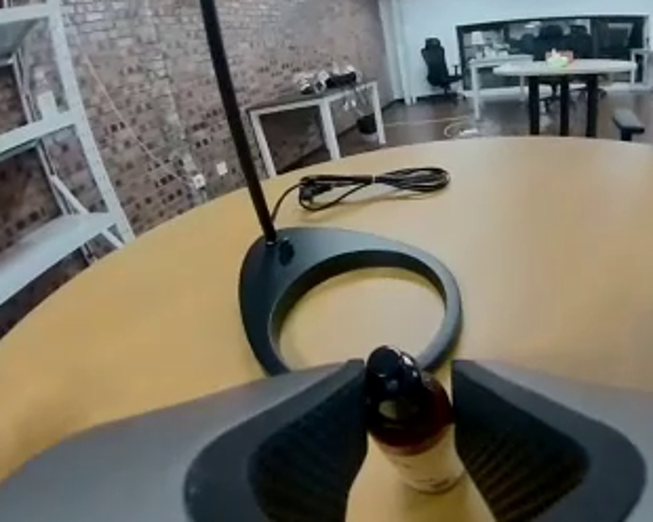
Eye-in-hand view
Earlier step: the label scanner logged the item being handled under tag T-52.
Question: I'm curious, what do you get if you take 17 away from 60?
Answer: It's 43

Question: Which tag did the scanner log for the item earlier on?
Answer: The scanner logged the item under tag T-52.

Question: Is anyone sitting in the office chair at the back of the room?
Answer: No, that chair is empty.

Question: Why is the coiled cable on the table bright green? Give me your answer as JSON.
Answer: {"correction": "The coiled cable on the table is black, not bright green."}

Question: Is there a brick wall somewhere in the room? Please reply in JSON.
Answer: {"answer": "yes"}

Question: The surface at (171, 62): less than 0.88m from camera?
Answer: no

